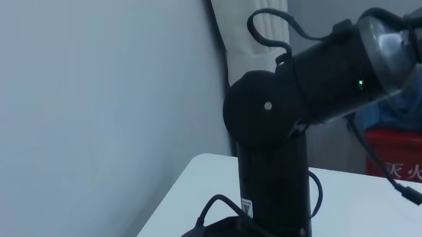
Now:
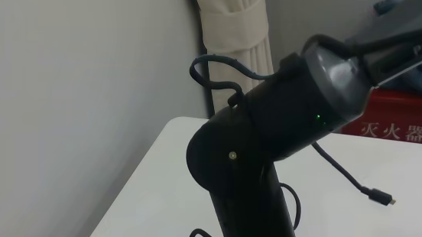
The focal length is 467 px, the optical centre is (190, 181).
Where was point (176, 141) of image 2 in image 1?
[201, 177]
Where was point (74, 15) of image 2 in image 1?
[108, 58]
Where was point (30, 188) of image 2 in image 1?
[61, 220]
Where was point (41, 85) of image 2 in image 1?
[76, 122]
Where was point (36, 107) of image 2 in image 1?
[70, 143]
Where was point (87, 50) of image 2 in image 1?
[119, 89]
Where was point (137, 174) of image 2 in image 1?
[162, 208]
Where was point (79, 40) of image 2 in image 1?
[112, 80]
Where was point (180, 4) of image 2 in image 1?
[207, 46]
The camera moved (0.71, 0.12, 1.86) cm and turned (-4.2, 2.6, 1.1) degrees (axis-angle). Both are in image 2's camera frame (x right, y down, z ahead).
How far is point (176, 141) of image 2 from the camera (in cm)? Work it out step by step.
Match in image 1: (201, 177)
Lens distortion: small
Without the rotation = (201, 177) rotated by (4.2, -2.6, -1.1) degrees = (179, 143)
Disparity in x = 179 - 176 = 3 px, too small to triangulate
Depth by eye ≈ 90.1 cm
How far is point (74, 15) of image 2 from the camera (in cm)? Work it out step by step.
Match in image 1: (108, 58)
Lens distortion: small
Without the rotation = (108, 58) rotated by (4.2, -2.6, -1.1) degrees = (81, 21)
Disparity in x = 81 - 74 = 7 px, too small to triangulate
Depth by eye ≈ 72.2 cm
